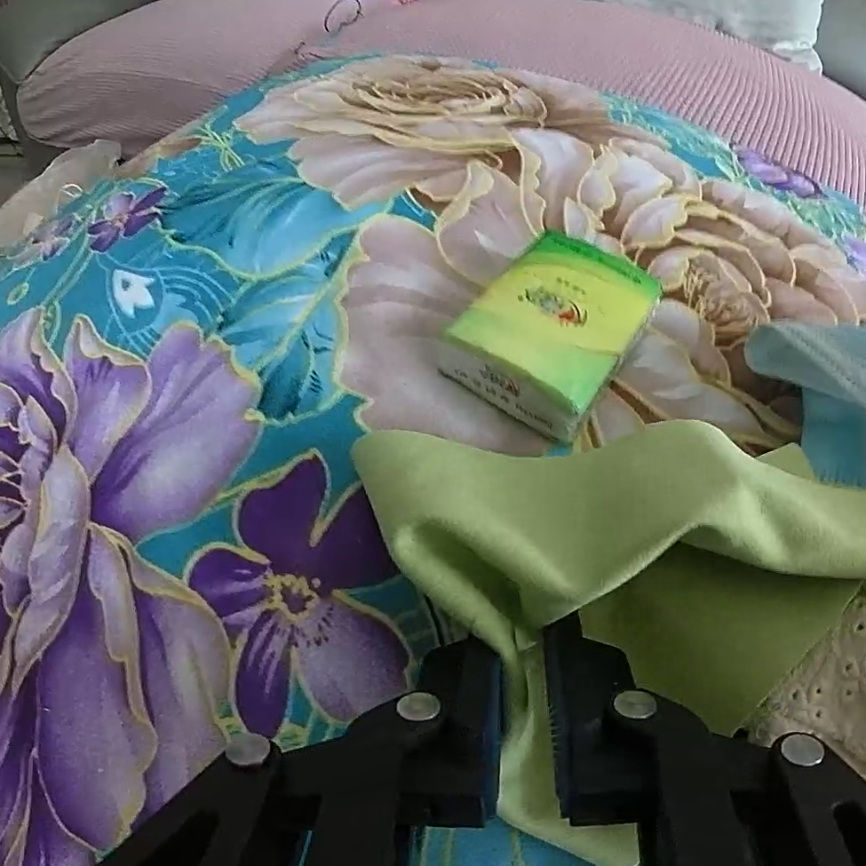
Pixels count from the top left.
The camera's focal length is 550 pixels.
(1) Is the green box located at [540, 345] too wide for the fingers, given they open to 2.2 centimeters? Return a boolean.
Solution: True
(2) If the lime green cloth located at [757, 574] were picked up and set down at the green box located at [540, 345], which way would it have moved across the image: left or right?
Solution: left
(3) Should the lime green cloth located at [757, 574] go down or up in the frame in order to reach the green box located at [540, 345]?
Solution: up
